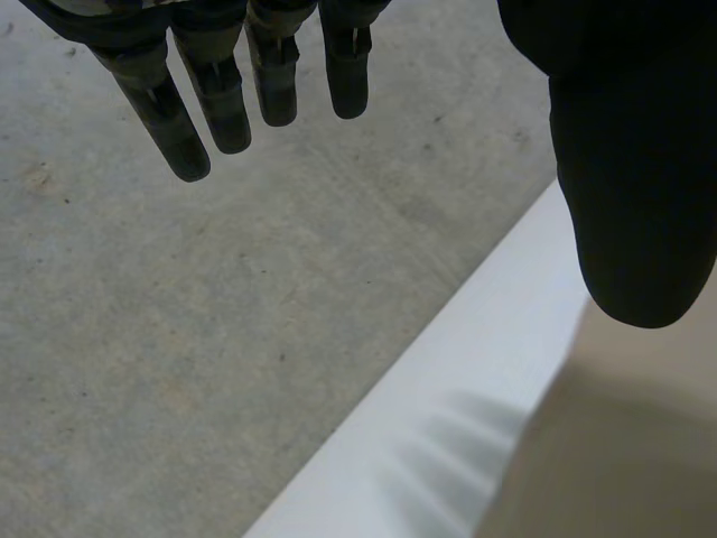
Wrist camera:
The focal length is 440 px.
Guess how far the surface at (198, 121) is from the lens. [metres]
0.485
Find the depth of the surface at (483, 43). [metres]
0.586
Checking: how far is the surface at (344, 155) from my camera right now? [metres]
0.524
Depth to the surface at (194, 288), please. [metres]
0.469
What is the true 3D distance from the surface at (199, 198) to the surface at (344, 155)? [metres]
0.173
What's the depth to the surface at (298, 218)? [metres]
0.504
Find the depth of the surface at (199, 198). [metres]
0.479
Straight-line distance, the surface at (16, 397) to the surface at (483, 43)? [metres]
0.677
